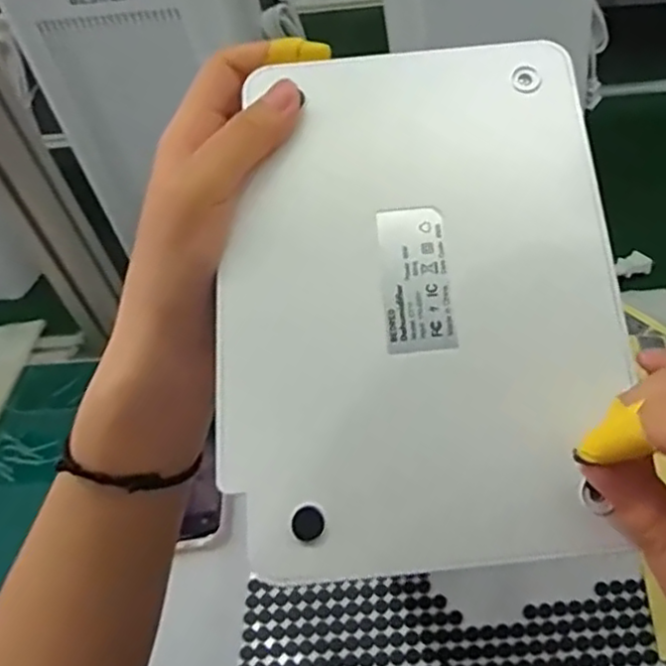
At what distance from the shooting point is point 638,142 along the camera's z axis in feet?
2.497

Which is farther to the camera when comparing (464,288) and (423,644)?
(423,644)

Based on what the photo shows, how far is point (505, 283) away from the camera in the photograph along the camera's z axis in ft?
0.750

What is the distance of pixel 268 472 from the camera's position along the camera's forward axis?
0.744 feet

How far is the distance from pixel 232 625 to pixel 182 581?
63 mm

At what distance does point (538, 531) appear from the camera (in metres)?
0.212

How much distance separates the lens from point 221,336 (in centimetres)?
23.8

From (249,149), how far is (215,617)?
40.8 cm

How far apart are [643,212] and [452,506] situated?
59.5 centimetres

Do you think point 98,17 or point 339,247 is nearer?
point 339,247

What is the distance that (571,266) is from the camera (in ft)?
0.739

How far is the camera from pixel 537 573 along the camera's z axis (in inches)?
19.72

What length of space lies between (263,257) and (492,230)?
0.084 m

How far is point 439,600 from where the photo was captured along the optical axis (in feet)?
1.649

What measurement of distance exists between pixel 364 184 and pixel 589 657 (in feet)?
1.289

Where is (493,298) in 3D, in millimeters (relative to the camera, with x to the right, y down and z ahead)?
(58, -13, 228)

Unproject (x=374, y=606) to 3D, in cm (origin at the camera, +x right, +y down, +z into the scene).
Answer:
(3.4, 20.2, 51.1)

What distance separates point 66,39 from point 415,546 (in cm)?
54.7

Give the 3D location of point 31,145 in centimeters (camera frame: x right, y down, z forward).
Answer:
(-24.6, -15.7, 55.9)

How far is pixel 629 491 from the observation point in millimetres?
191

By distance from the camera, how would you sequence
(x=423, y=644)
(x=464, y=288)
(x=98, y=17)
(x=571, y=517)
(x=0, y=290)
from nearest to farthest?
1. (x=571, y=517)
2. (x=464, y=288)
3. (x=423, y=644)
4. (x=98, y=17)
5. (x=0, y=290)

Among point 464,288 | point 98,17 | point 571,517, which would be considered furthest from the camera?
point 98,17
